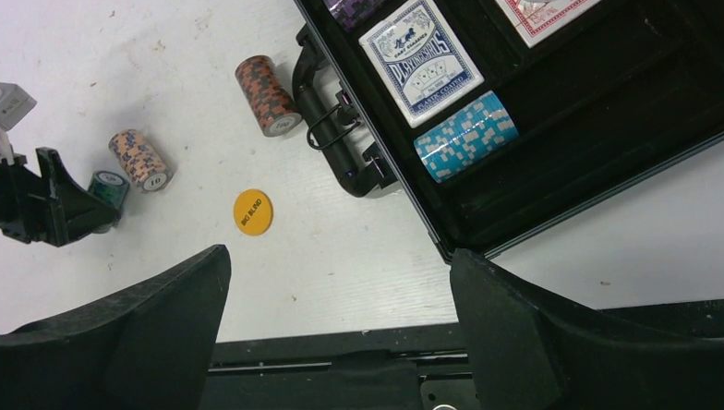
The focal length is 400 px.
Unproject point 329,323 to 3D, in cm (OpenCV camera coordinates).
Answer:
(-3.2, 11.5, 38.8)

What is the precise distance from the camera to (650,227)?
0.29 metres

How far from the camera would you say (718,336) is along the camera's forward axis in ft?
0.92

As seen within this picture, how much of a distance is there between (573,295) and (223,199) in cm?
34.3

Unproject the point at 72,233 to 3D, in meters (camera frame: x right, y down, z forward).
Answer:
(-0.310, 0.030, 0.413)

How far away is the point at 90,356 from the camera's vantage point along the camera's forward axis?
0.217ft

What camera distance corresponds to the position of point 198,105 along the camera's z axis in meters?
0.44

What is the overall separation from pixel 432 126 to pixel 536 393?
25.6 cm

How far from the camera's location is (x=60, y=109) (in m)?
0.53

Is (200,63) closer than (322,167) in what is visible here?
No

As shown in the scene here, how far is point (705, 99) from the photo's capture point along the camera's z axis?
10.13 inches

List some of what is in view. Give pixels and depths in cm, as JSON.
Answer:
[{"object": "black frame rail", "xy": [328, 352], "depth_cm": 39.4}, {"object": "case handle", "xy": [332, 130], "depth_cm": 35.7}, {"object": "blue card deck", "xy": [421, 56], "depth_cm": 31.8}]

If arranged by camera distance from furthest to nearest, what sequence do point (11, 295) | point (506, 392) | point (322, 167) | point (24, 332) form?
point (11, 295), point (322, 167), point (506, 392), point (24, 332)

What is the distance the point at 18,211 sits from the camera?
37.2 cm

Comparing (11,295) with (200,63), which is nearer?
(200,63)

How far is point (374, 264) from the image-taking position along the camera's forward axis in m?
0.37

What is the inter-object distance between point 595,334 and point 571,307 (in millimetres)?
22

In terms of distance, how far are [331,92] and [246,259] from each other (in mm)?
194
